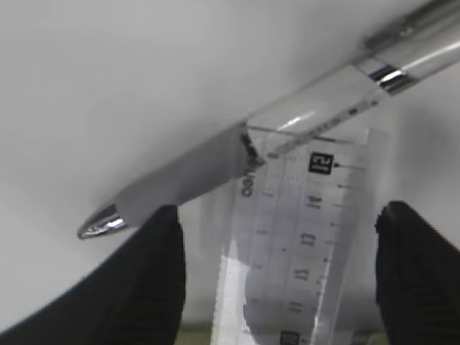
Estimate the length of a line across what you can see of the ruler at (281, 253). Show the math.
Real size ~ 3.0 cm
Edge pixels: (225, 249), (346, 259)
Size in the image = sqrt((346 - 225)**2 + (259 - 249)**2) = 121 px
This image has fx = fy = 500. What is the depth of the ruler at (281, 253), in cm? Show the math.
Distance from the camera = focal length * real size / size in the image = 500 * 3.0 / 121 = 12.4 cm
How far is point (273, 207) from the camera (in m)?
0.116
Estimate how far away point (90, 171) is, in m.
0.138
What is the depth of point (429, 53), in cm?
11.7
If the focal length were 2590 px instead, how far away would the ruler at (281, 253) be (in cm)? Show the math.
Distance from the camera = focal length * real size / size in the image = 2590 * 3.0 / 121 = 64.2 cm
